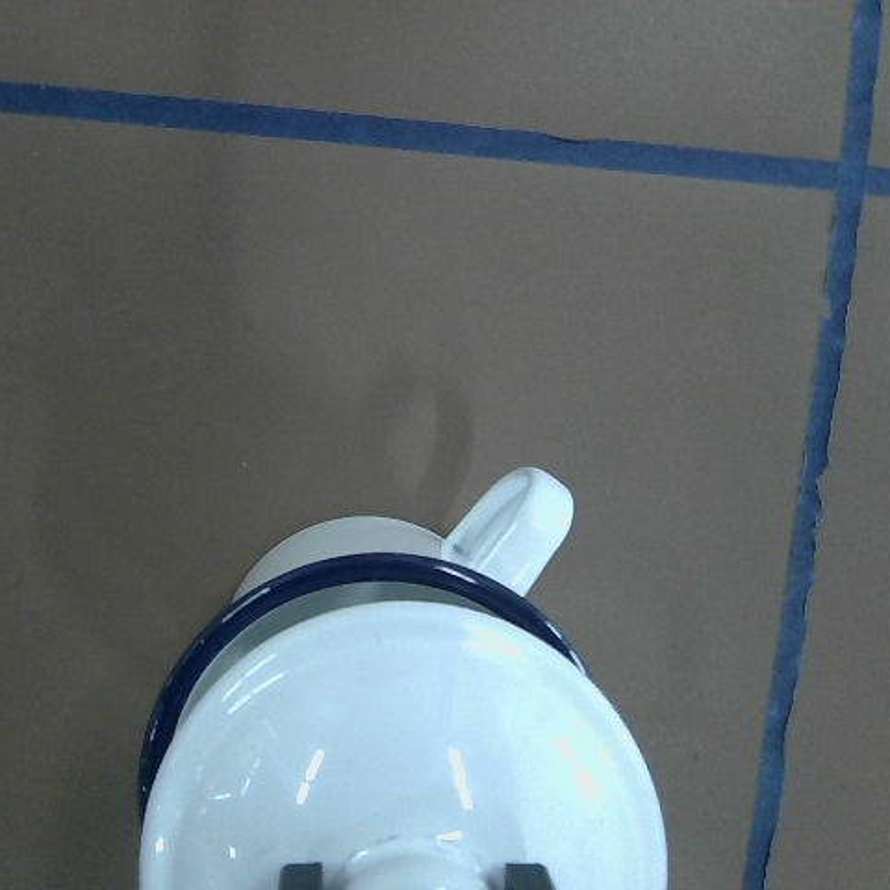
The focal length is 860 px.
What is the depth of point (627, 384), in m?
0.292
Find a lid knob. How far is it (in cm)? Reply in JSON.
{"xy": [401, 864], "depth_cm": 15.2}
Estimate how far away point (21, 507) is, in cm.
29.2
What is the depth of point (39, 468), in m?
0.291
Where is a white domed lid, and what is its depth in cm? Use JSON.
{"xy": [410, 761], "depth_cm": 16.2}
